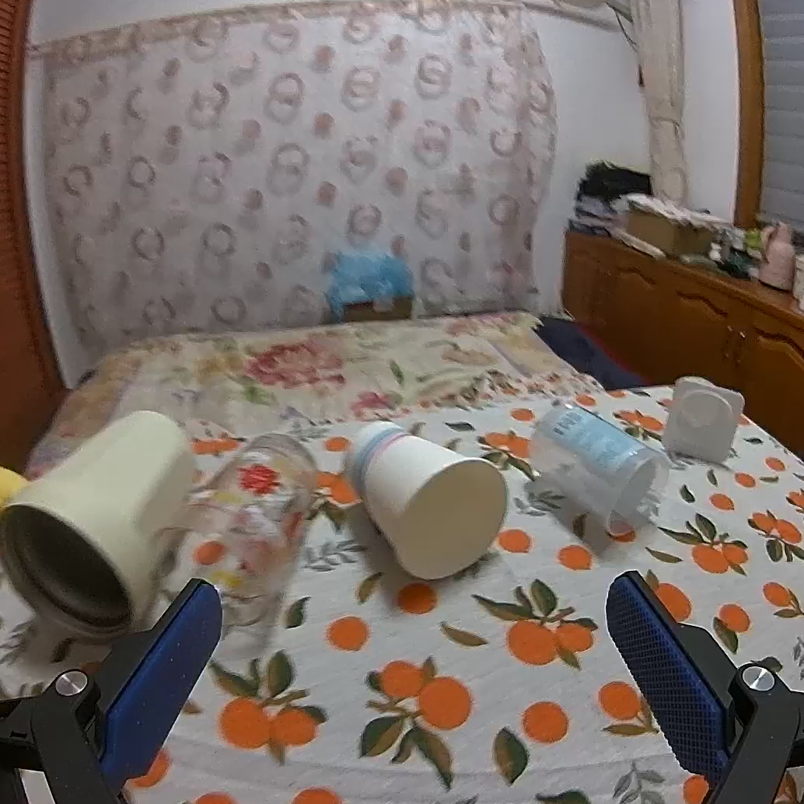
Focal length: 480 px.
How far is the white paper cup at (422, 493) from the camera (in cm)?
24.2
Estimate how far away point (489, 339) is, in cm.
137.4
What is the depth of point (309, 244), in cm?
193.4
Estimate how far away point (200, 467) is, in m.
0.343
